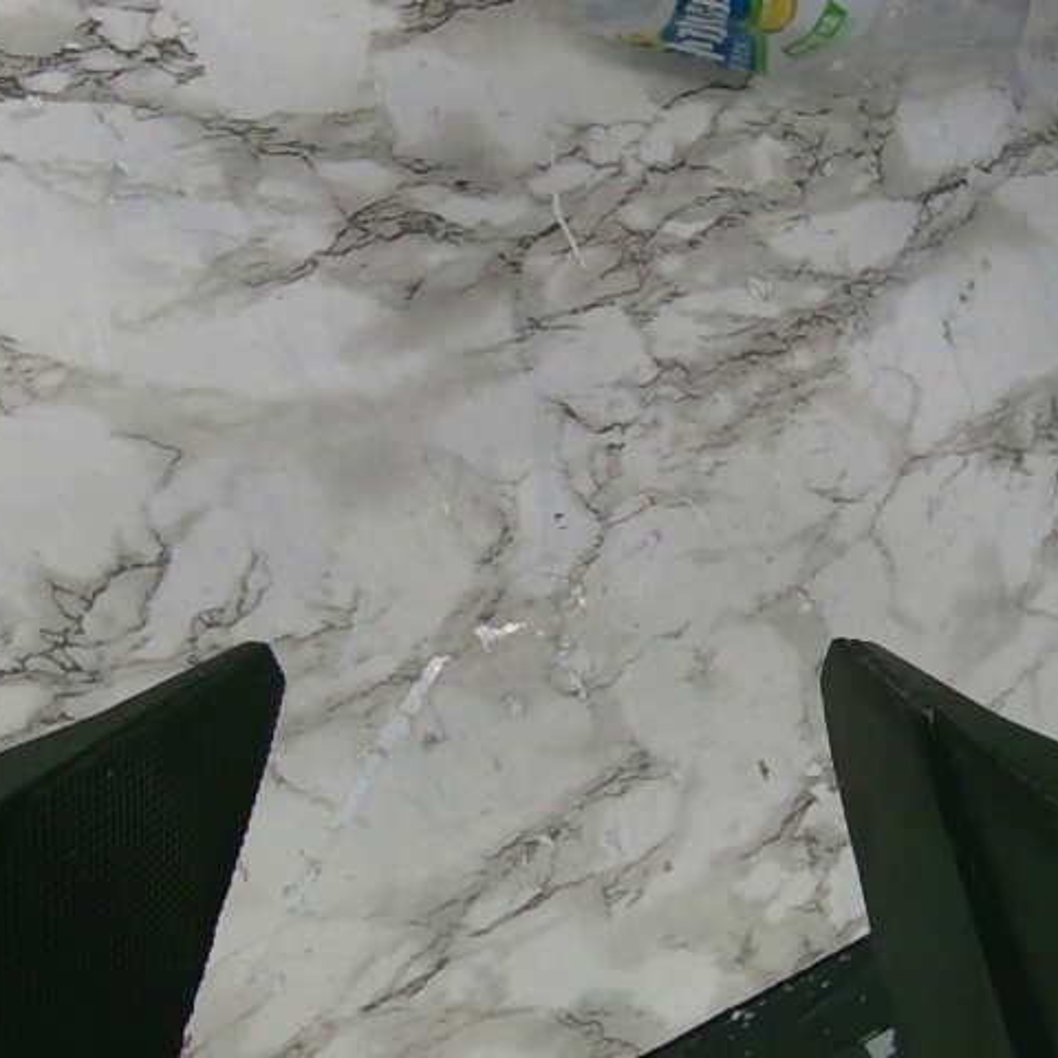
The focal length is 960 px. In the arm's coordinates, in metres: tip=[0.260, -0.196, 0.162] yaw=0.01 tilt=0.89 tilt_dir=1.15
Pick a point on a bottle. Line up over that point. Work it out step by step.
Bottle: pixel (836, 45)
Going straight down, the gripper lands at: (325, 560)
Gap right in the image ≈ 0.150 m
Gap up in the image ≈ 0.161 m
Image right, in the arm's axes = (cos(yaw), sin(yaw)) = (cos(0.01), sin(0.01)) = (1.000, 0.010)
Image up, in the arm's axes = (-sin(yaw), cos(yaw)) = (-0.010, 1.000)
Move = gap right × image right + gap up × image up = 0.150 × (1.000, 0.010) + 0.161 × (-0.010, 1.000) = (0.148, 0.163) m
New position = tip + move = (0.260, -0.196) + (0.148, 0.163) = (0.408, -0.033) m
Length of the move = √(0.148² + 0.163²) = 0.220 m
Lined up before the move (within 0.02 m)? 0.220 ≥ 0.02, so no
